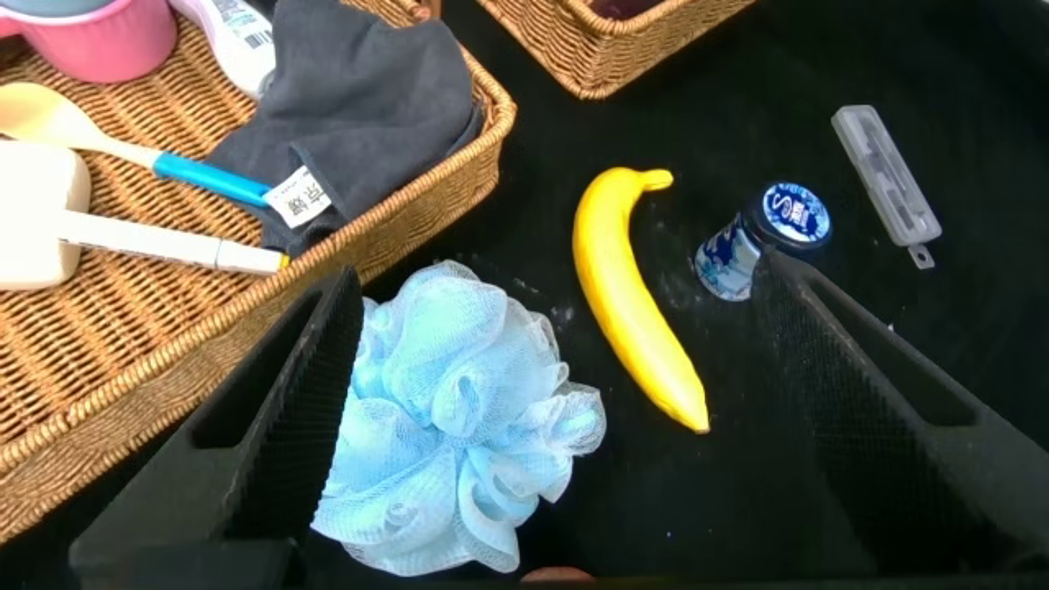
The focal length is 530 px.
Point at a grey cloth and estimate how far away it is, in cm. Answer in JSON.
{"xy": [366, 115], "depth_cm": 31.8}
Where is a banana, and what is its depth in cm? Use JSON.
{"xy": [631, 322], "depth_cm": 31.8}
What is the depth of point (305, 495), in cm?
8.8
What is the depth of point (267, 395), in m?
0.081
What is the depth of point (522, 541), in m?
0.287
